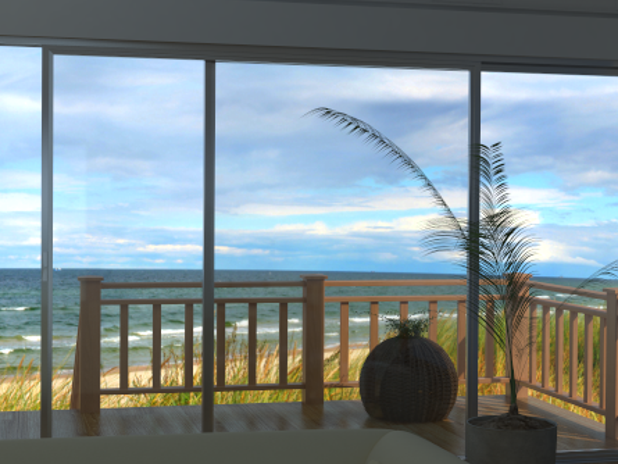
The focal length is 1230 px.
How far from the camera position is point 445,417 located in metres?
5.94

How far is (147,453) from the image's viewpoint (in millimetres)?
3242

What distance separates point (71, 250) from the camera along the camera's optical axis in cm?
552

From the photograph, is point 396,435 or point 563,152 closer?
point 396,435

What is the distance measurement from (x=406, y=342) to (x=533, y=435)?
1046mm

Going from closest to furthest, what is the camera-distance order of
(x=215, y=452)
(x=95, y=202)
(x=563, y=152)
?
(x=215, y=452)
(x=95, y=202)
(x=563, y=152)

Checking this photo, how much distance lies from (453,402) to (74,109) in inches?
89.0

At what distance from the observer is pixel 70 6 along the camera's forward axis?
17.8 feet

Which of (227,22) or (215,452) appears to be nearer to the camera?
(215,452)

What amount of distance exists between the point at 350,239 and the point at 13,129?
22.5ft

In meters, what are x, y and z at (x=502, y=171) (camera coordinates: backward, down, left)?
(-5.43, -0.27, -0.86)

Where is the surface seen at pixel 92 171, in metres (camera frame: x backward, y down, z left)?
(-5.53, -0.27, 0.97)

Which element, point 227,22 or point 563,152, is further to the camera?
point 563,152

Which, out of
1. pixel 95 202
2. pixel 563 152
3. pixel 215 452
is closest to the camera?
pixel 215 452

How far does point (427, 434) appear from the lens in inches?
233

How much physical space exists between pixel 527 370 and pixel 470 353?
0.35m

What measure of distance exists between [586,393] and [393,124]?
5.53ft

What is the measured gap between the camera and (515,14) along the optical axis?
5.90m

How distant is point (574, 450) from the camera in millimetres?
6158

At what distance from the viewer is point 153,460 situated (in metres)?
3.22

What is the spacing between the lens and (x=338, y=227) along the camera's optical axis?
5795mm

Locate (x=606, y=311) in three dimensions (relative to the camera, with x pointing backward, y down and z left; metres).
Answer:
(-6.18, 0.40, -1.50)

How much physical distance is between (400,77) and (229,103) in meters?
0.83
